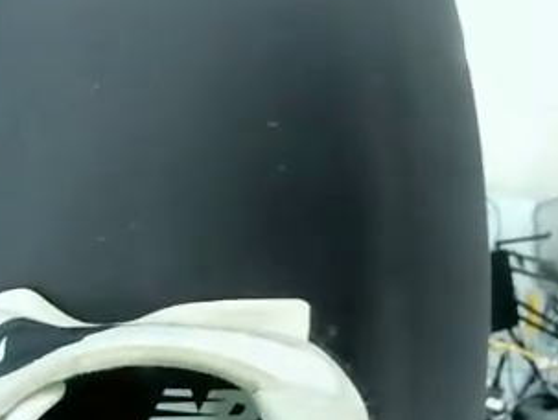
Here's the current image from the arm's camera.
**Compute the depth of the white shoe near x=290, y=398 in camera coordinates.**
About 9.0 centimetres.

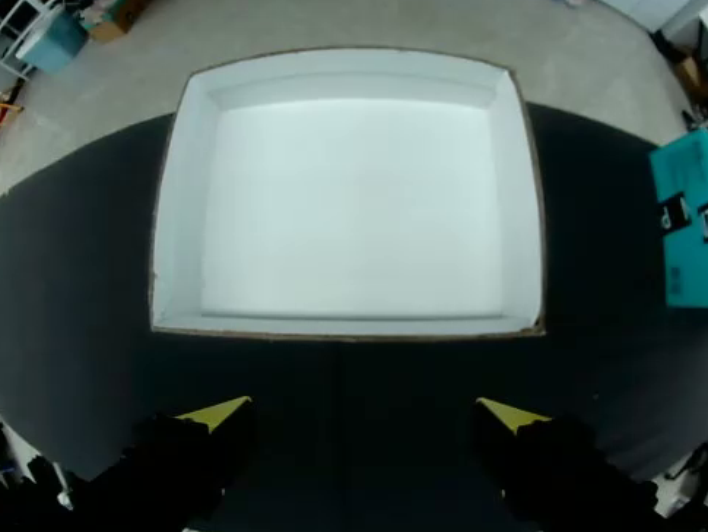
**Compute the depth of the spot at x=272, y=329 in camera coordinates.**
About 27.1 centimetres.

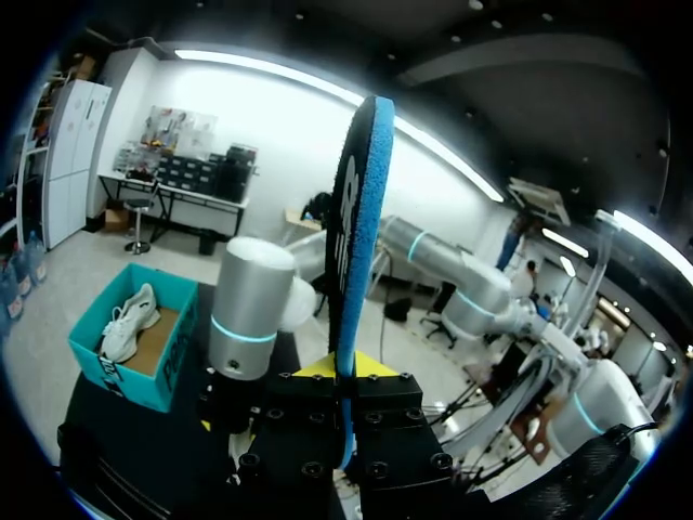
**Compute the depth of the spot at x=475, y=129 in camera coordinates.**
About 293.3 centimetres.

